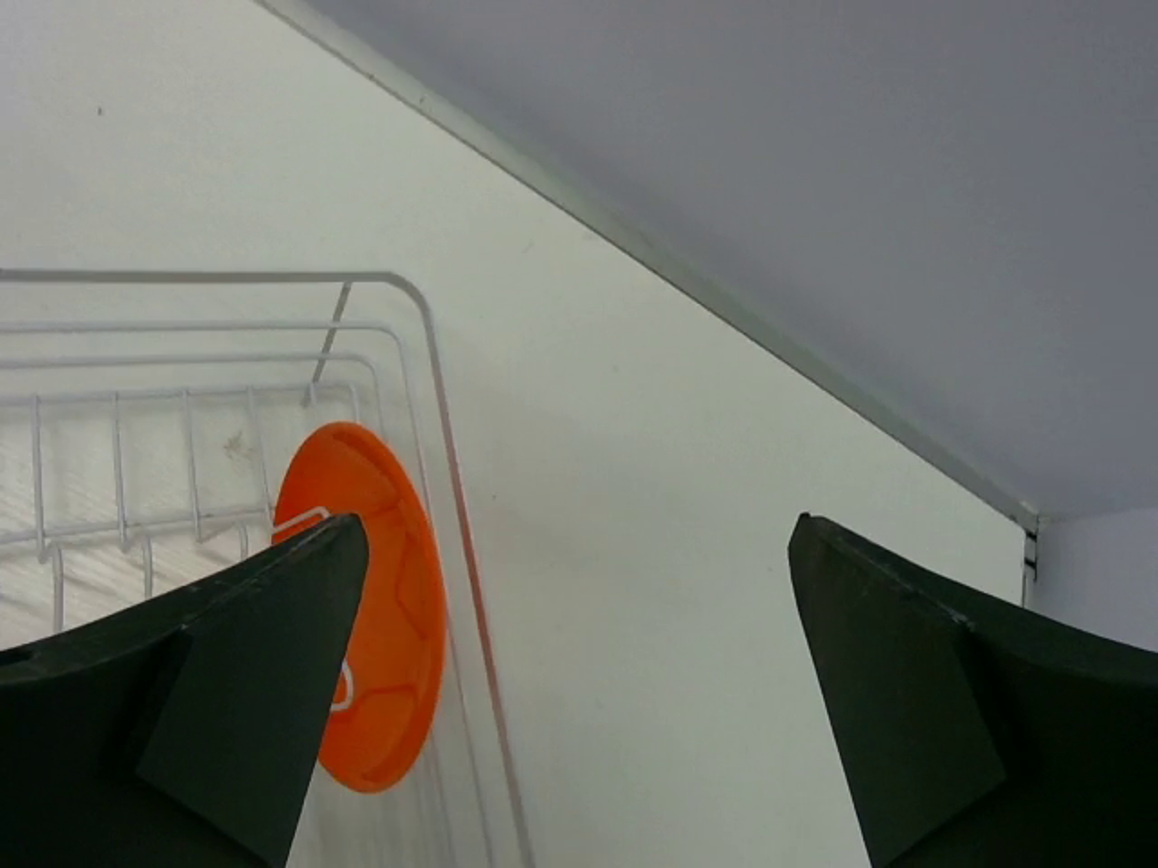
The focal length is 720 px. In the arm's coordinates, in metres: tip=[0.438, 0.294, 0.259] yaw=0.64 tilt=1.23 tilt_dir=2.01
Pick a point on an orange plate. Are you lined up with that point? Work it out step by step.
Orange plate: pixel (371, 633)
Spot straight below the gripper: (400, 590)
Gap right in the picture ≈ -0.005 m
Gap up in the picture ≈ -0.015 m
Picture right, in the arm's axes = (cos(yaw), sin(yaw)) = (cos(0.64), sin(0.64)) = (0.802, 0.597)
Picture up, in the arm's axes = (-sin(yaw), cos(yaw)) = (-0.597, 0.802)
Move = gap right * picture right + gap up * picture up = -0.005 * (0.802, 0.597) + (-0.015) * (-0.597, 0.802) = (0.005, -0.015) m
Goal = tip + move = (0.438, 0.294) + (0.005, -0.015) = (0.443, 0.279) m
Distance to move = sqrt(0.005^2 + (-0.015)^2) = 0.016 m
Lined up (within 0.02 m)? 0.016 < 0.02, so yes
